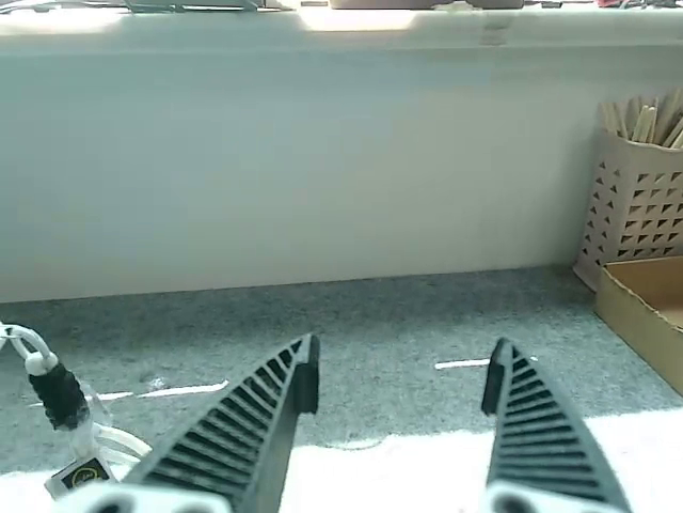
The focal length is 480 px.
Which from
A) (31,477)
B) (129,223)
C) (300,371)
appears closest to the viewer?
(300,371)

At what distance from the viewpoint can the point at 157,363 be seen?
1.378 ft

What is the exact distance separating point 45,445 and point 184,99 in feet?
0.983

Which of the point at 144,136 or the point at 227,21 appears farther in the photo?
the point at 144,136

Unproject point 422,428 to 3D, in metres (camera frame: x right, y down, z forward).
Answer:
(0.049, 0.124, 0.351)

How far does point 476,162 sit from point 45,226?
43.9 centimetres

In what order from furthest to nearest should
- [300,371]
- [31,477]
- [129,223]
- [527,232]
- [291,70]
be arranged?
1. [527,232]
2. [129,223]
3. [291,70]
4. [31,477]
5. [300,371]

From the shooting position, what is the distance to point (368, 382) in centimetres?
39.4

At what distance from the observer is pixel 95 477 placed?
24.1 cm

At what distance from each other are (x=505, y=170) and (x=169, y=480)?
484mm

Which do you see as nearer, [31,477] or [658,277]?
[31,477]

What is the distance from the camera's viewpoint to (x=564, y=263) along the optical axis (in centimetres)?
56.6

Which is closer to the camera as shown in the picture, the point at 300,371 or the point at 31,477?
the point at 300,371

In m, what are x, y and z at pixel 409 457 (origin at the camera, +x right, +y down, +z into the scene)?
(0.038, 0.136, 0.328)

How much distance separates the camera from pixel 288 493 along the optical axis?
306 mm

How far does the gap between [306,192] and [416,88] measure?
0.148 m

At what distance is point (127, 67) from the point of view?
0.421 metres

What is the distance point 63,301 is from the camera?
0.511 meters

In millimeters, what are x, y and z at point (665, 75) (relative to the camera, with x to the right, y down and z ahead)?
(308, -180, 475)

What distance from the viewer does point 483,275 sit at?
54.9 centimetres

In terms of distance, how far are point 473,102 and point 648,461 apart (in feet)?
1.091

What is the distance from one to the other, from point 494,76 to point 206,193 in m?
0.303

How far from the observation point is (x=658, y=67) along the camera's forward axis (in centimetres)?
47.2
